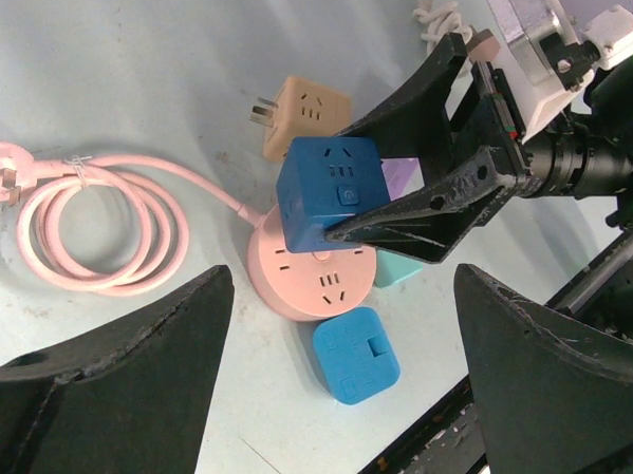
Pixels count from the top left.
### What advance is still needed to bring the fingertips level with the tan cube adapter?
approximately 8 inches

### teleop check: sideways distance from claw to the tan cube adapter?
1 inch left

